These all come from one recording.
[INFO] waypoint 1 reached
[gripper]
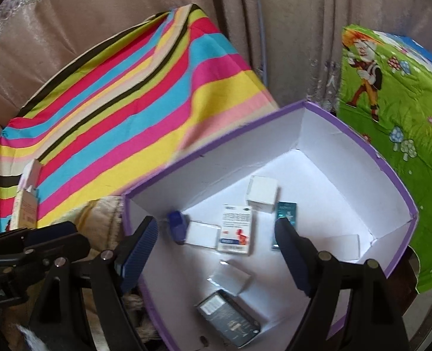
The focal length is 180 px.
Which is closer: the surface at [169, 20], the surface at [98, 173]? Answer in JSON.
{"estimate": "surface at [98, 173]"}
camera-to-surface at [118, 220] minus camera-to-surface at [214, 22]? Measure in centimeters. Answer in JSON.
{"estimate_cm": -25.5}
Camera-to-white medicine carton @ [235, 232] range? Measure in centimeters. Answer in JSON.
{"estimate_cm": 22.9}
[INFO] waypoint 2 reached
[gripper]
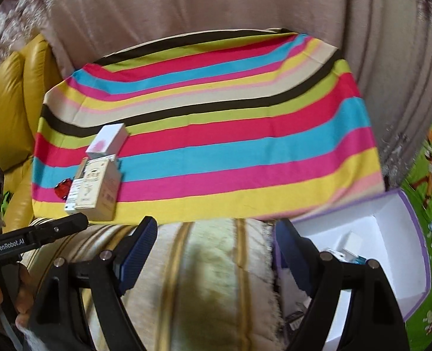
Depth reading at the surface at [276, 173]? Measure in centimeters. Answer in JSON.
{"estimate_cm": 28.2}
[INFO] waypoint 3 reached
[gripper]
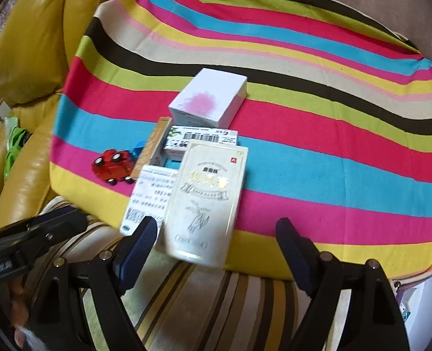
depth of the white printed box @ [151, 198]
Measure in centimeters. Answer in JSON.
{"estimate_cm": 14.4}
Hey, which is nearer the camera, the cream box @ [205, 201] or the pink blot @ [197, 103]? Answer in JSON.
{"estimate": "cream box"}
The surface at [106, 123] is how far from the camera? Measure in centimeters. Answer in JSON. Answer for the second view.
{"estimate_cm": 44.0}
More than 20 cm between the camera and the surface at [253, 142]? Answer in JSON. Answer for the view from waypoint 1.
{"estimate": true}
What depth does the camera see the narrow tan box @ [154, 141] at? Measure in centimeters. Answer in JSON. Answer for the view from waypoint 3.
{"estimate_cm": 18.1}
